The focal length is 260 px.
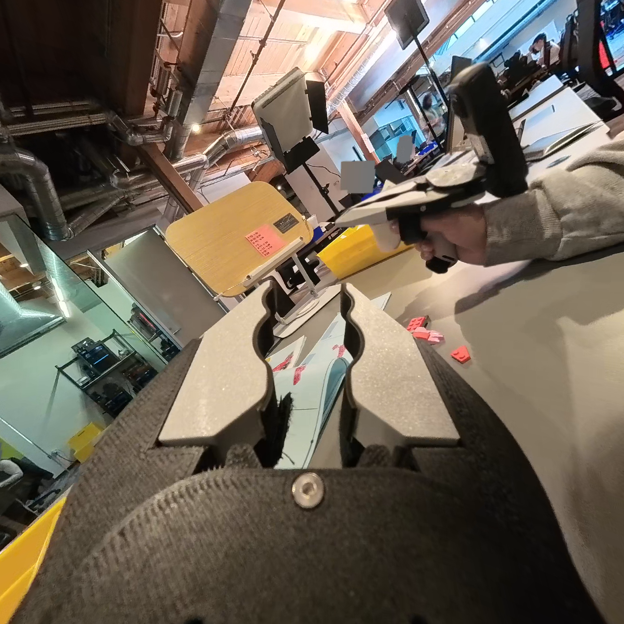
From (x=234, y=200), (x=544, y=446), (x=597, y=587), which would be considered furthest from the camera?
(x=234, y=200)

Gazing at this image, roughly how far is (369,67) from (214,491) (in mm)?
6887

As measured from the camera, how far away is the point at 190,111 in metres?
2.802

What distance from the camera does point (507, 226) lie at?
0.847ft

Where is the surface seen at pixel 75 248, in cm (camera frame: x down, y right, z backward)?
(-80.8, -301.0, -332.9)

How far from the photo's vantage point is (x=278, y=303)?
3242 millimetres

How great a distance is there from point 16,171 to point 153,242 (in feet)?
6.606

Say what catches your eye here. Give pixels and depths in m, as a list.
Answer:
- grey table (540, 354): 0.186 m

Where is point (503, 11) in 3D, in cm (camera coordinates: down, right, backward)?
(-524.3, 334.5, -456.3)

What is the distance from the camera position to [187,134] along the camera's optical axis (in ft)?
10.217

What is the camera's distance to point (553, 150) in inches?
22.85

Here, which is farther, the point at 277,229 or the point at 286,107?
the point at 286,107

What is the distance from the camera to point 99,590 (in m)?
0.039

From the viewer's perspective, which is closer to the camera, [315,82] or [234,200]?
[234,200]

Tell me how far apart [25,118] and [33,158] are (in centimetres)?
40.6

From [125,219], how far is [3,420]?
4436mm

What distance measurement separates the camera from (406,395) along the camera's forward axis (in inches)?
2.90

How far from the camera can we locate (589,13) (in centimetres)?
137.8
